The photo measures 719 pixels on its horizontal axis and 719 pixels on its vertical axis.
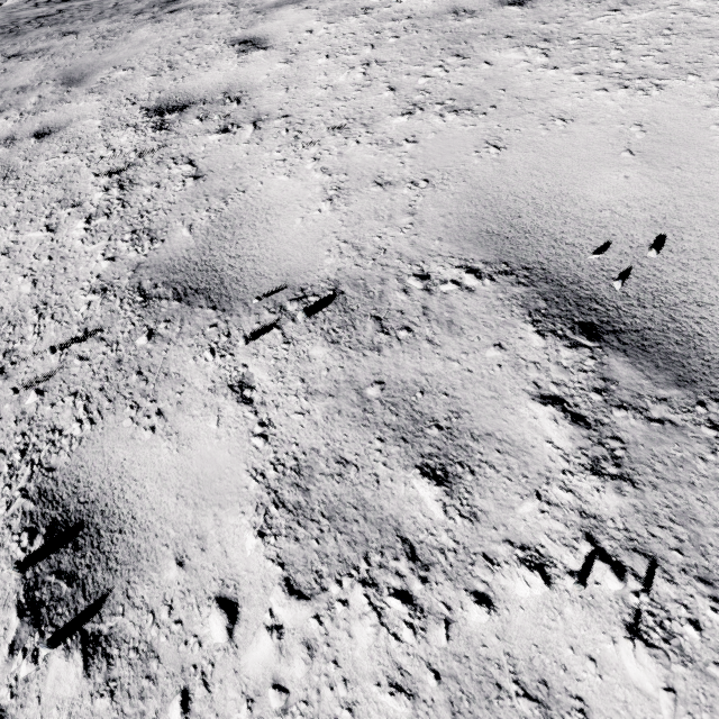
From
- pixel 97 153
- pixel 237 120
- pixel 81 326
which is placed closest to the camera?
pixel 81 326

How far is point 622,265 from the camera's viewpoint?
1.32m

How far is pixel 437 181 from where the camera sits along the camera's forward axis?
175cm

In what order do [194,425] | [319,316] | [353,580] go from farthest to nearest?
[319,316] > [194,425] > [353,580]

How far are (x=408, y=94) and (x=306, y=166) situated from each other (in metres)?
0.82

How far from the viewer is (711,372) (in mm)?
1073

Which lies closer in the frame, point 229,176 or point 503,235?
point 503,235

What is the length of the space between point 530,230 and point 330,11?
10.9 ft

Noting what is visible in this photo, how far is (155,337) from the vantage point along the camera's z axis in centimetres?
163

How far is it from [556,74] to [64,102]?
449 cm

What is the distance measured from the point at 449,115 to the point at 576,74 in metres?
0.73

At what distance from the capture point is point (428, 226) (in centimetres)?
161

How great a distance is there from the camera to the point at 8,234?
2404mm

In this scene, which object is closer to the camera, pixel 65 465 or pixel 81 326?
pixel 65 465

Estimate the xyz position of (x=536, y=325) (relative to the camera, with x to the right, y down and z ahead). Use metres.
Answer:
(0.62, -0.12, 1.25)

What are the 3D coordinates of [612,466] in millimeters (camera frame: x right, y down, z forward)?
(699, 296, 992)

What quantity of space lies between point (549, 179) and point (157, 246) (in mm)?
2017

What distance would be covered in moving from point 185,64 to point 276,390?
3.81 m

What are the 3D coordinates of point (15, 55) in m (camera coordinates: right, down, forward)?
(-5.66, -5.00, 5.91)

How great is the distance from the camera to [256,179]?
212cm

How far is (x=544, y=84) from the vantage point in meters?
2.01

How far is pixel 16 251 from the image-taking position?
2.27 meters

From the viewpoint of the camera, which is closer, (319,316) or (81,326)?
(319,316)
